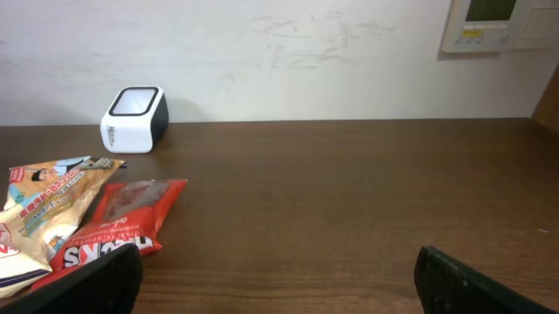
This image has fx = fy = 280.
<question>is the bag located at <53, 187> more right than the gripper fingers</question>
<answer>no</answer>
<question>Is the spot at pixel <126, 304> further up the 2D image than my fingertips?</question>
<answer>no</answer>
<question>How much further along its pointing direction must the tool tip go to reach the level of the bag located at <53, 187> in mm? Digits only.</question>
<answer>193</answer>
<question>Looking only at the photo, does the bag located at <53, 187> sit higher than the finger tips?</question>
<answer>yes</answer>
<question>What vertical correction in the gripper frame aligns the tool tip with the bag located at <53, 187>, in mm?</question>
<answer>down 89</answer>
